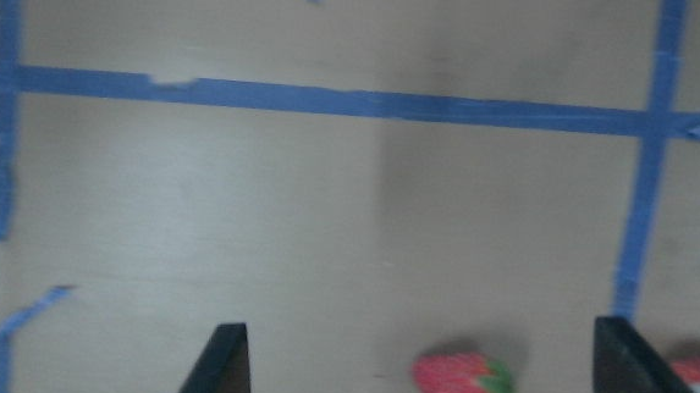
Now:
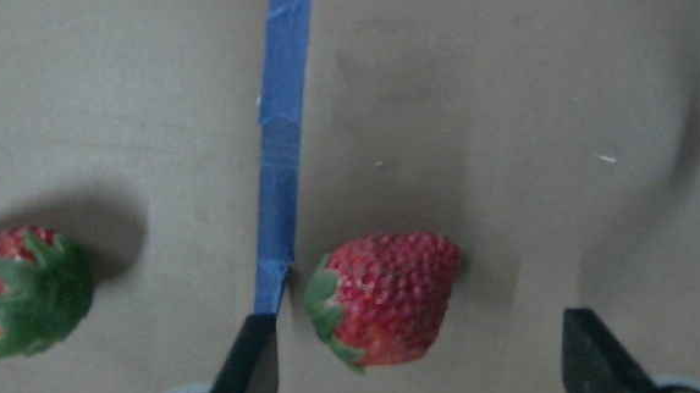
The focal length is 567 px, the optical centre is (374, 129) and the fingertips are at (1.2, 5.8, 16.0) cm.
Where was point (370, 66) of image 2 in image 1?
[690, 248]
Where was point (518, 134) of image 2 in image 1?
out of view
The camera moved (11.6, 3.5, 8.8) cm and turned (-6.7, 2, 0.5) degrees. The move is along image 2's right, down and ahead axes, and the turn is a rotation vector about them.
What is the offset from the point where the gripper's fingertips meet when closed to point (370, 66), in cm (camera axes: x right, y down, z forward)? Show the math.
In image 1: (690, 248)
Lens distortion: small
Corrected for the turn = (690, 248) rotated by (6.7, -2, -0.5) degrees = (660, 176)
Shift in x = 660 − 370 = 290 px
Pixels from centre = 660 − 374 = 286 px
Depth = (focal length × move right − pixels from centre × move ahead) / shift = (567 × 11.6 − 286 × 8.8) / 290 = (6577.2 − 2516.8) / 290 = 4060.4 / 290 = 14.0 cm
Right of the camera = (x − centre x) × depth / focal length = (370 − 374) × 14.0 / 567 = -0.1 cm
Down from the camera = (y − centre y) × depth / focal length = (66 − 129) × 14.0 / 567 = -1.6 cm
Offset = (right, down, depth) − fingertips = (-0.1, -1.6, 14.0) − (1.2, 5.8, 16.0) = (-1.3, -7.4, -2.0) cm
Between the fingers? no
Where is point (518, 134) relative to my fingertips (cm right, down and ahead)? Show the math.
In image 1: out of view, so can't triangulate
Depth by eye ≈ 14.7 cm
Right of the camera = (x − centre x) × depth / focal length = (518 − 374) × 14.7 / 567 = 3.7 cm
Down from the camera = (y − centre y) × depth / focal length = (134 − 129) × 14.7 / 567 = 0.1 cm
Offset = (right, down, depth) − fingertips = (3.7, 0.1, 14.7) − (1.2, 5.8, 16.0) = (2.5, -5.7, -1.3) cm
Between the fingers? no
